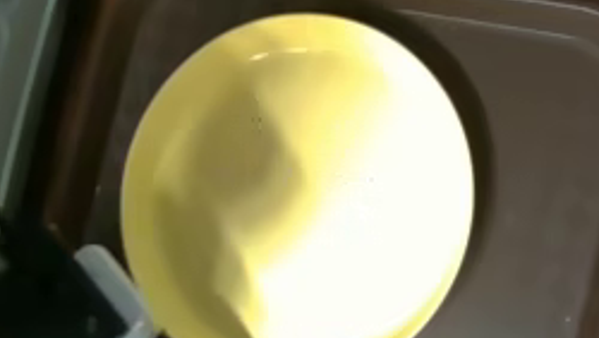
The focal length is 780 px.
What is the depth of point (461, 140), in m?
0.37
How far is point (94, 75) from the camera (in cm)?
44.5
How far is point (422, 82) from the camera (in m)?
0.38
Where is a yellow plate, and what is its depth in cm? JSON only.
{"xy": [300, 169], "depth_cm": 40.3}
